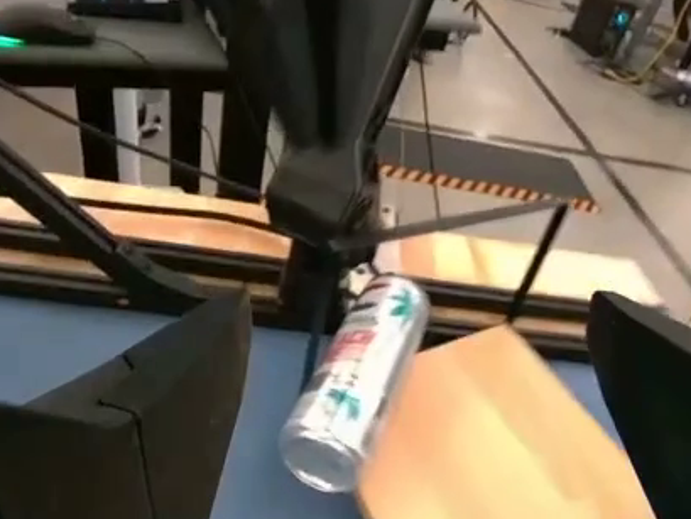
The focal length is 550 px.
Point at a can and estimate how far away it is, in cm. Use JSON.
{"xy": [335, 420], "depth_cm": 32.0}
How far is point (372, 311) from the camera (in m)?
0.391
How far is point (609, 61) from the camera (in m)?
4.251
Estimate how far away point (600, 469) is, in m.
0.388
